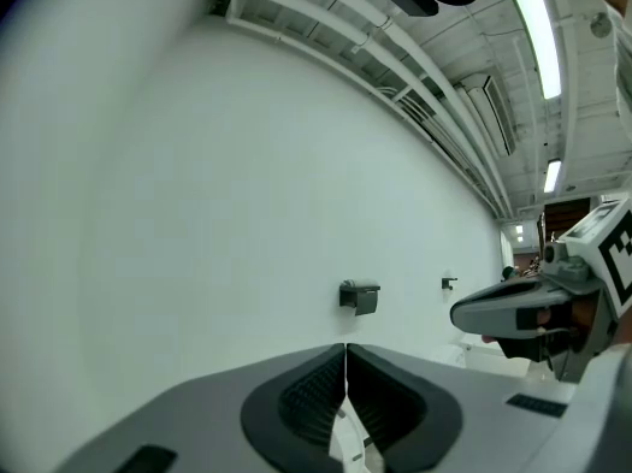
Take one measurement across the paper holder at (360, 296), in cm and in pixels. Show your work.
Physical size ≈ 18.6 cm
Opposite edges: (338, 295), (377, 302)
Size in the image = √((377 − 338)² + (302 − 295)²) = 40 px
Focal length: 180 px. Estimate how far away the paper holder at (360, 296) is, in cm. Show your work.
Depth = focal length × physical size / size in the image = 180 × 18.6 / 40 = 83.7 cm
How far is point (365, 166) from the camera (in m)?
1.017
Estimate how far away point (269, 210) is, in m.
0.680
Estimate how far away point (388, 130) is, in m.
1.208
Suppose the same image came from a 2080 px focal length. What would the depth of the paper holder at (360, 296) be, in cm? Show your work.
Depth = focal length × physical size / size in the image = 2080 × 18.6 / 40 = 967.2 cm
